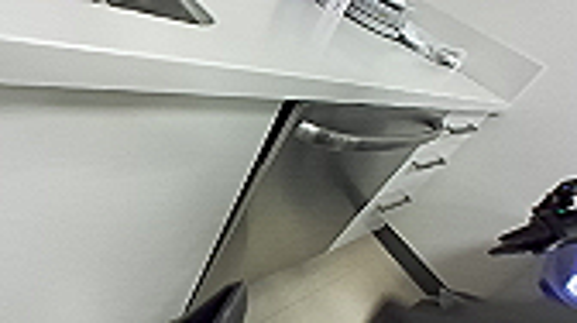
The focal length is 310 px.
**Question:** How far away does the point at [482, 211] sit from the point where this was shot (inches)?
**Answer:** Roughly 51.1 inches from the viewpoint.

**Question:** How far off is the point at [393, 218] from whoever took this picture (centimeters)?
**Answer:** Approximately 157.5 centimeters.

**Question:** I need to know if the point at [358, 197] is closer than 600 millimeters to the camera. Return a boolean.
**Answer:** False

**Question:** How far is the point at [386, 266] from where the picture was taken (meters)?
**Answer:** Depth: 1.546 meters.

